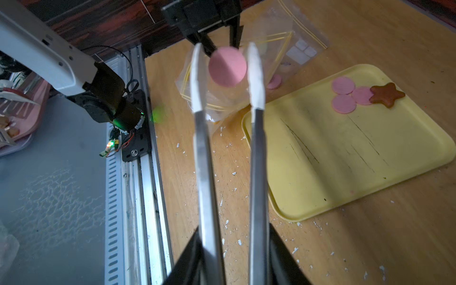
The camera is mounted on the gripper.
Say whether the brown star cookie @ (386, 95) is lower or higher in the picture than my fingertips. Higher
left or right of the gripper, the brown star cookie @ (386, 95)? Right
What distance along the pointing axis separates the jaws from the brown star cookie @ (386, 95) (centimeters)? 25.0 cm
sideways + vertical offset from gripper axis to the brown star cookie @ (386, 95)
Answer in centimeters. Right: 29.5 cm, up: 2.5 cm
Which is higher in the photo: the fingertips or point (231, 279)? The fingertips
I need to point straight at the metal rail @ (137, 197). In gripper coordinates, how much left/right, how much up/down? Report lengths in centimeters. Left: 20.1 cm, down: 16.6 cm
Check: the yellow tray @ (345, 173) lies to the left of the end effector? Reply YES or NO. NO
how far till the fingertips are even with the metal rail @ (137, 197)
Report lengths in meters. 0.191 m
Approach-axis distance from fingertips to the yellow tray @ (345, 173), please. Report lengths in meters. 0.163 m
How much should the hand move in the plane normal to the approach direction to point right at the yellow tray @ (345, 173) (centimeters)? Right: 19.7 cm, down: 8.2 cm
